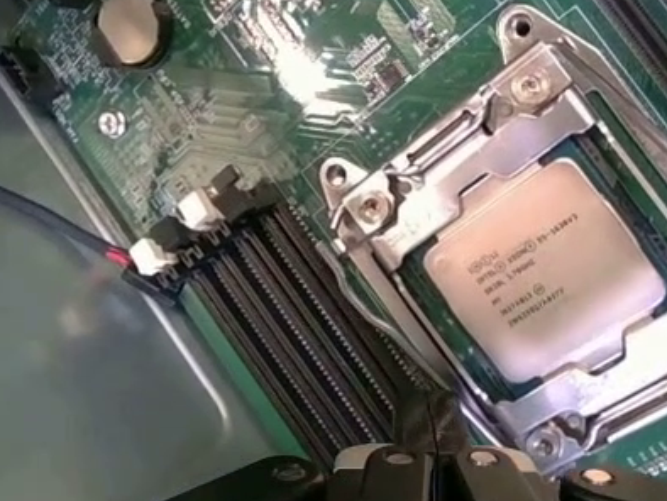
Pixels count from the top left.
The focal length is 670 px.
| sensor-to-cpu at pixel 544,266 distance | 0.146 m. |
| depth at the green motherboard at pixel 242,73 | 0.174 m. |
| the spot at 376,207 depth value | 0.161 m. |
